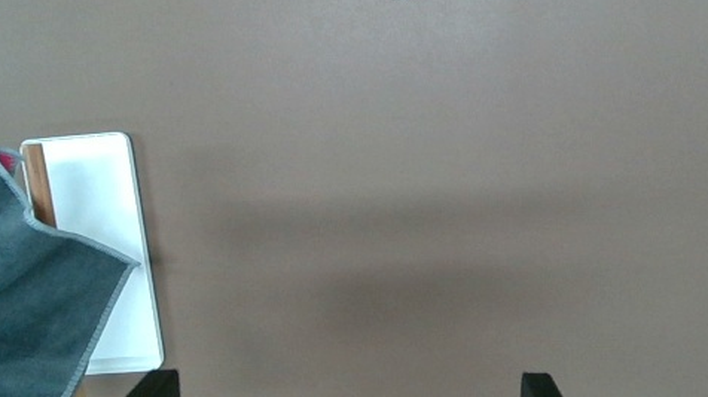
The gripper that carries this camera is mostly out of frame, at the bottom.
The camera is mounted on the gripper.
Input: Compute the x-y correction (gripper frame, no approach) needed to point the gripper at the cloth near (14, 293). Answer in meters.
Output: 0.278 to the left, 0.060 down
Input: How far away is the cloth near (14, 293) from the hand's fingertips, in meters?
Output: 0.391
